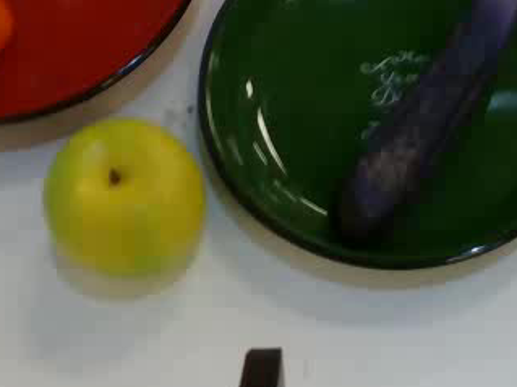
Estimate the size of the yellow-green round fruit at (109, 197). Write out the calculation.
Real size ≈ 7.9 cm
Edge pixels: (44, 197), (203, 197)
Size in pixels = 203 − 44 = 159 px
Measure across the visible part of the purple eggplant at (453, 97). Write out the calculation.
Real size ≈ 3.3 cm
Edge pixels: (423, 75), (471, 110)
Size in pixels = √((471 − 423)² + (110 − 75)²) = 59 px
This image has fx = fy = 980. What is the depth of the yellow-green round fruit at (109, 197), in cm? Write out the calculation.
Depth = focal length × real size / size in pixels = 980 × 7.9 / 159 = 48.7 cm
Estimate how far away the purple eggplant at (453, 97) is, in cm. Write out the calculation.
Depth = focal length × real size / size in pixels = 980 × 3.3 / 59 = 54.8 cm
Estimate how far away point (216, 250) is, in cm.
54.4
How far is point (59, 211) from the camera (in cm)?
49.0
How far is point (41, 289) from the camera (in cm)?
54.4
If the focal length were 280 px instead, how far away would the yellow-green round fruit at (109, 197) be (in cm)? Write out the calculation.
Depth = focal length × real size / size in pixels = 280 × 7.9 / 159 = 13.9 cm
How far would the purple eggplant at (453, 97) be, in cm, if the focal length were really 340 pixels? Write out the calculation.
Depth = focal length × real size / size in pixels = 340 × 3.3 / 59 = 19.0 cm
